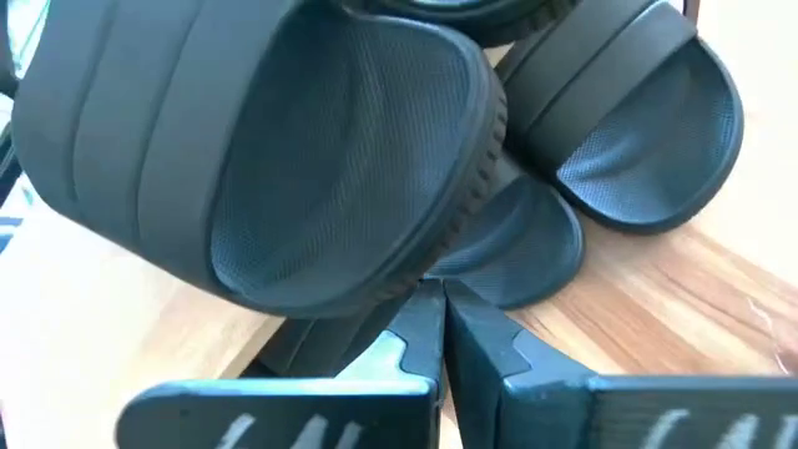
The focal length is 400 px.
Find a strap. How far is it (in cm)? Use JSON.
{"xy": [661, 31], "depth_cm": 19.5}
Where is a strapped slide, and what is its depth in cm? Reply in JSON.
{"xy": [625, 126], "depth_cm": 22.4}
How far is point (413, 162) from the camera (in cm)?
10.1
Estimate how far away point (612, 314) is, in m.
0.23
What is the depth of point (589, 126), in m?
0.20
